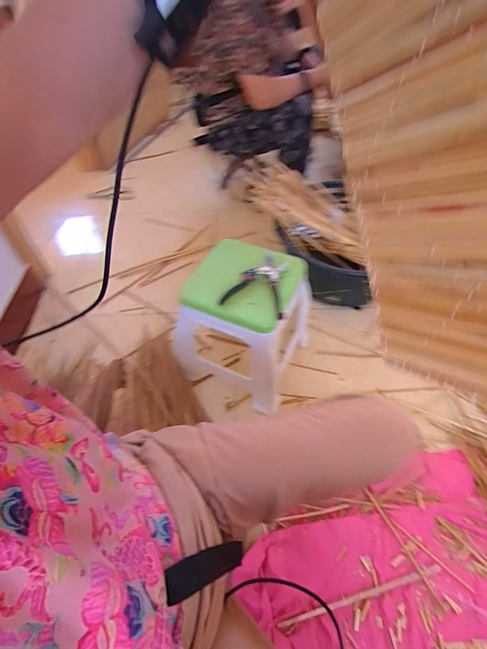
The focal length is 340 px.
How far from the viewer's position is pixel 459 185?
252 mm

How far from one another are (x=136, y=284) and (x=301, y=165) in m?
0.82

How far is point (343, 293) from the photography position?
3.885 feet

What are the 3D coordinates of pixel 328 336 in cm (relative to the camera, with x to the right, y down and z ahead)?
(28.3, 3.8, 113.5)

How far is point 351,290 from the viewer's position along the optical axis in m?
1.17

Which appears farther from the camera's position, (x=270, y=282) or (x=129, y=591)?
(x=270, y=282)

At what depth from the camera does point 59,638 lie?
0.20 metres

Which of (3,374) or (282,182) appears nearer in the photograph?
(3,374)

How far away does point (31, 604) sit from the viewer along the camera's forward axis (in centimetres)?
18.9

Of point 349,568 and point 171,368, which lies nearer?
point 349,568

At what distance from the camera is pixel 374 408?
1.512 feet

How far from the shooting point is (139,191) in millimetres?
1731

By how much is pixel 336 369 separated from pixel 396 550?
0.46 m

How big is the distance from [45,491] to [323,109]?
220.0 centimetres

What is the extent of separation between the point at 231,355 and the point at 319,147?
1574 mm

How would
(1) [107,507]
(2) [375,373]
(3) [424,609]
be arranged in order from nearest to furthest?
1. (1) [107,507]
2. (3) [424,609]
3. (2) [375,373]

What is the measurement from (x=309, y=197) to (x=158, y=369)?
0.85m

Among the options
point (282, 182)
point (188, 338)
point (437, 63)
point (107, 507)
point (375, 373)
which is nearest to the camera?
point (437, 63)

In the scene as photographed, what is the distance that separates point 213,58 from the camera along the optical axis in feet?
4.30

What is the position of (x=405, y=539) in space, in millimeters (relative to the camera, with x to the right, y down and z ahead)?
(360, 479, 757)

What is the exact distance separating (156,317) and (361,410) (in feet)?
2.89

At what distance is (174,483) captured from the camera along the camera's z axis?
0.42 m

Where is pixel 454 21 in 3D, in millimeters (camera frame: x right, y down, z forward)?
(130, -187, 210)
